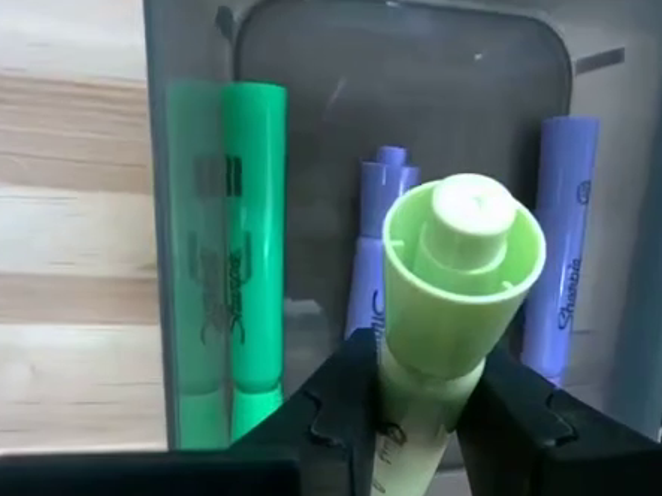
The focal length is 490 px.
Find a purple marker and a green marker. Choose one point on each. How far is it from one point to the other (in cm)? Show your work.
Purple marker: at (389, 178), depth ≈ 15.9 cm
Green marker: at (253, 100), depth ≈ 14.2 cm
Offset in the image plane ≈ 4.5 cm
Depth offset = 15.9 - 14.2 = 1.7 cm
Straight-line distance = √(offset in the image plane² + depth offset²) = √(4.5² + 1.7²) = 4.8 cm
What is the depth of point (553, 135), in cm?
17.1
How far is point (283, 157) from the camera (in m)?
0.150
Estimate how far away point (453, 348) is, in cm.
6.8
